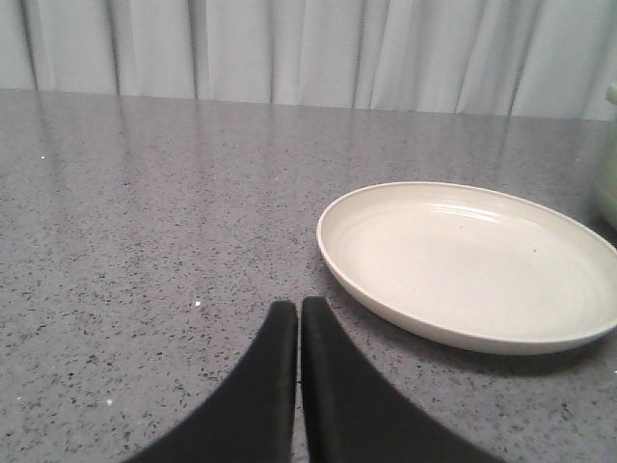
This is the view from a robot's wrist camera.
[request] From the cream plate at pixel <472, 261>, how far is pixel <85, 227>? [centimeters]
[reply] 29.1 cm
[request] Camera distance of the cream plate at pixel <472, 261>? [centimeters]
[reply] 33.8 cm
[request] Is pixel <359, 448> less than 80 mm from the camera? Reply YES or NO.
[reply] YES
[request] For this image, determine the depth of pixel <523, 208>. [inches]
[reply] 14.9 in
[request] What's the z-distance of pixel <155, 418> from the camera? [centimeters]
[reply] 22.0 cm
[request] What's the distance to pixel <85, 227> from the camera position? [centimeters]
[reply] 37.6 cm
